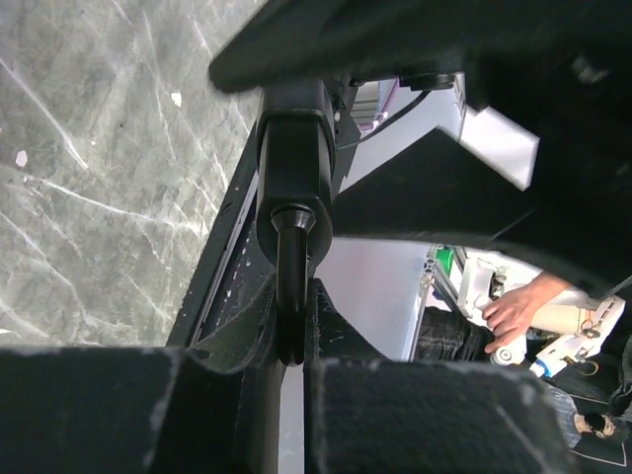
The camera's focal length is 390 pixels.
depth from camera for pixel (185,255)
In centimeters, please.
28.9 cm
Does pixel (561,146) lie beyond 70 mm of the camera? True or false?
true
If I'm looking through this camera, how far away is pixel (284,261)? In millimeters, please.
110 mm
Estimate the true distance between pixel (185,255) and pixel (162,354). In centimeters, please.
26.8 cm
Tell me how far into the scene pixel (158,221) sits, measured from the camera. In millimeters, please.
267 mm
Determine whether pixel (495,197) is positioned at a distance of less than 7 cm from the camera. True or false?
false
